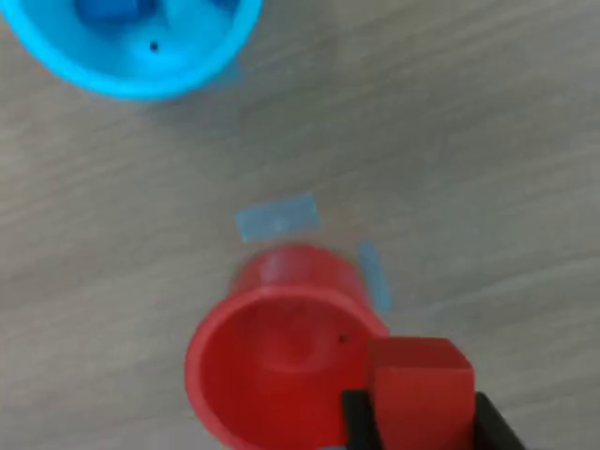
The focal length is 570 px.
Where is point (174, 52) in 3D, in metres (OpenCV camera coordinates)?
(-0.059, -0.083, 0.274)

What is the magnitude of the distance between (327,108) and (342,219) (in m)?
0.059

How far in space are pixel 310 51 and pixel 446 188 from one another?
0.324ft

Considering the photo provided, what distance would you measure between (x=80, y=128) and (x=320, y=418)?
7.52 inches

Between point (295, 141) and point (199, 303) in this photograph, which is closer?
point (295, 141)

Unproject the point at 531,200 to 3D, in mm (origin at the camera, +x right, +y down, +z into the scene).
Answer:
(120, -14, 299)

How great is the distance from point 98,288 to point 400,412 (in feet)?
0.747

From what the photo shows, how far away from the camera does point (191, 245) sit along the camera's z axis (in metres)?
0.314

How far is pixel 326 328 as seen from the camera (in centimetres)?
32.0

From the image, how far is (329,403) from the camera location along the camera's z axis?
0.973ft

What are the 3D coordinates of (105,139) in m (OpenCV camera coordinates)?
(-0.099, -0.045, 0.296)

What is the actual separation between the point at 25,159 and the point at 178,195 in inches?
3.16

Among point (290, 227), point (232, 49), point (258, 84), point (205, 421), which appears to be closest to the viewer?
point (232, 49)

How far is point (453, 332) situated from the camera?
32.5 centimetres

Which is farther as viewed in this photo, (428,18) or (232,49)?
(428,18)

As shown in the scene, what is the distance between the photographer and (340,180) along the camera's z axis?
0.299m

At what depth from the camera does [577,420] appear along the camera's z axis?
1.117 ft

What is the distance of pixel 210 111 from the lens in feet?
0.951

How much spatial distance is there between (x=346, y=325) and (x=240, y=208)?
8.7cm

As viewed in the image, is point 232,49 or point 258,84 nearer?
point 232,49

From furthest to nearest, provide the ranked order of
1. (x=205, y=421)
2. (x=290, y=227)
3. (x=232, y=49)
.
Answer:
(x=290, y=227) > (x=205, y=421) > (x=232, y=49)

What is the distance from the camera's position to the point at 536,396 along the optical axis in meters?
0.336

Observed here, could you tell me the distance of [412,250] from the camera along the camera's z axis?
0.310m
